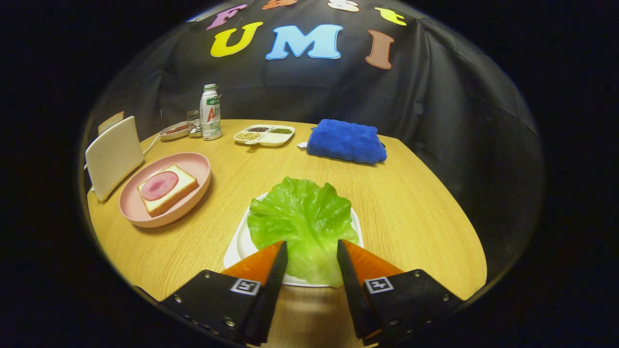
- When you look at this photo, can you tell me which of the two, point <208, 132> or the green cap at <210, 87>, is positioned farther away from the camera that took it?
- Point <208, 132>.
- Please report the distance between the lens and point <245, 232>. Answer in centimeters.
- 16.8cm.
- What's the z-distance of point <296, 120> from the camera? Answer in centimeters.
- 72.5cm.
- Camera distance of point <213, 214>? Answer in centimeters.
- 19.4cm.
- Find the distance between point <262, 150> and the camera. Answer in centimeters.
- 38.7cm.
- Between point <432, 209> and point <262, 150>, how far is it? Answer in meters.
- 0.419m.
